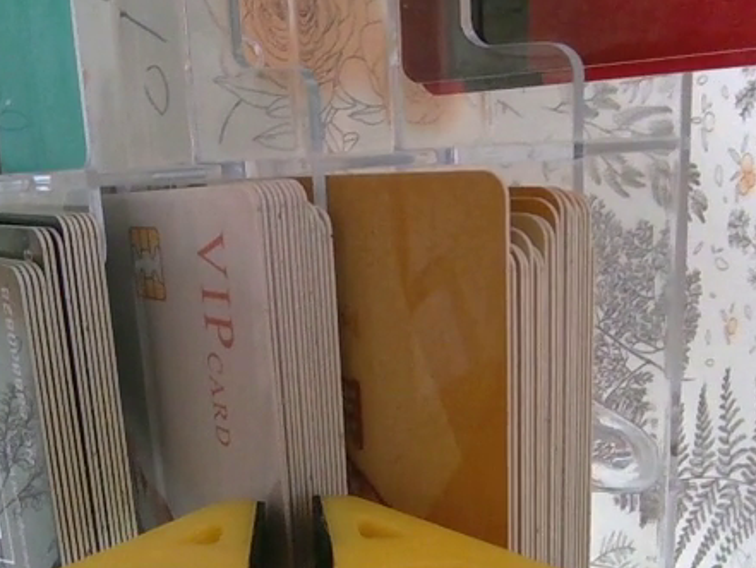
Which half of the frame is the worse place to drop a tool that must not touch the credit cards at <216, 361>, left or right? Left.
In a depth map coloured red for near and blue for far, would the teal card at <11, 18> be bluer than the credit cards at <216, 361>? Yes.
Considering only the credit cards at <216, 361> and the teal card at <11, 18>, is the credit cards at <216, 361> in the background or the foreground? The foreground.
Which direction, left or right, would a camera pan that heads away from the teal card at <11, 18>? Right.
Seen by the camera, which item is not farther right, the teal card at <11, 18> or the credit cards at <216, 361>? The teal card.
